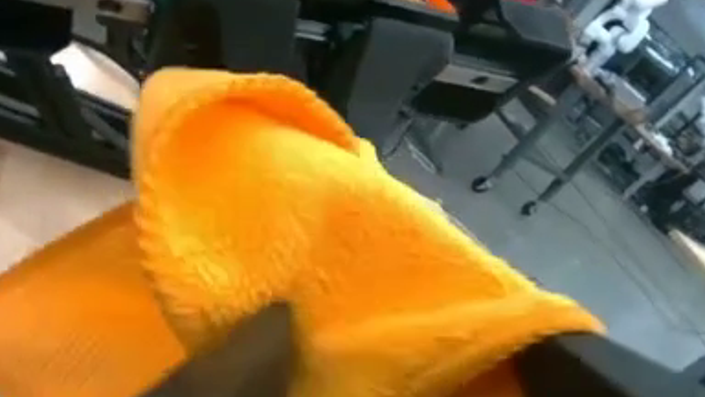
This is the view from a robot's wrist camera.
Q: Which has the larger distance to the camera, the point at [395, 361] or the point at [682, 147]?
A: point at [682, 147]
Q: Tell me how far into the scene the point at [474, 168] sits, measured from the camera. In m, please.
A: 4.01
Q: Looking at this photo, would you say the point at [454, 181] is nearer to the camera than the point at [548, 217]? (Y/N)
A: Y
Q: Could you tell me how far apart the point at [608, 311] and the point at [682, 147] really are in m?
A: 2.10
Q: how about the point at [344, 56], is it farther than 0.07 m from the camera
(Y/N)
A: Y
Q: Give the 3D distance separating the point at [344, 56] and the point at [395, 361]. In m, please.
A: 0.10
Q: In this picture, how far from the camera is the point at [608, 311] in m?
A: 3.55
